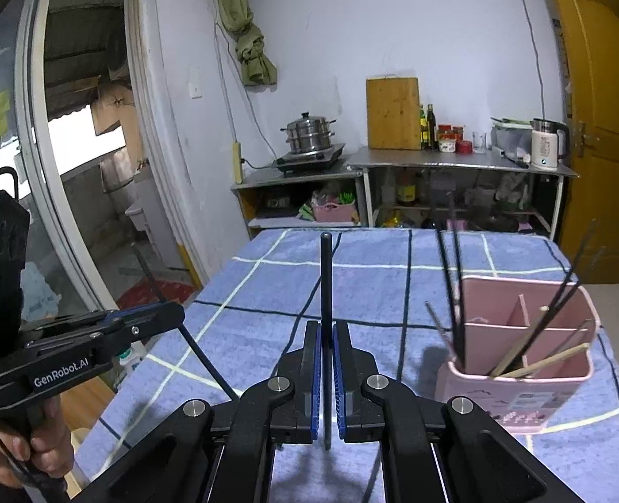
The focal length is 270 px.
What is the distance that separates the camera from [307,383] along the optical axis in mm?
79

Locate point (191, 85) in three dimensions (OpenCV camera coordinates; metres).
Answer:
(-0.603, -0.840, 1.101)

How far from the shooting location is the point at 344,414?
0.068 m

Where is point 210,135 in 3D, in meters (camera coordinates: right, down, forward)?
(-0.521, -0.608, 1.276)

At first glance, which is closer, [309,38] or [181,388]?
[181,388]

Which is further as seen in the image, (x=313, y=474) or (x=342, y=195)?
(x=342, y=195)

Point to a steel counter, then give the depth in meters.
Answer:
(436, 159), 1.147 meters

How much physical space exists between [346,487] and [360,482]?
0.015m

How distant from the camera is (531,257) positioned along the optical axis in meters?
0.414

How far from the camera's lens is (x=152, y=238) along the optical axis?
6.779ft

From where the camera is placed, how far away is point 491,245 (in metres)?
0.479

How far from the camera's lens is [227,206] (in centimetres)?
145.6

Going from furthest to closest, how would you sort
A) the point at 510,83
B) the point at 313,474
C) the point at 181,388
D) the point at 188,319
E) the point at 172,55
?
the point at 510,83, the point at 172,55, the point at 188,319, the point at 181,388, the point at 313,474

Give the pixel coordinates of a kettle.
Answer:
(546,144)

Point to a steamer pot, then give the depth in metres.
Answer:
(309, 135), 1.340 metres

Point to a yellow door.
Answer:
(608, 119)

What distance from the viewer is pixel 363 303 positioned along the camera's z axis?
1.386ft

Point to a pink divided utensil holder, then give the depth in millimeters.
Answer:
(515, 394), 155 millimeters

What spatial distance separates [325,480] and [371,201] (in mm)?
1232

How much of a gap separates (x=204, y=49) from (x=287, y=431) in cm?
165.8

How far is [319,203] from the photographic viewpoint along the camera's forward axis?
139.8 cm

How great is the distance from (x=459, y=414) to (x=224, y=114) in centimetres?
161.3
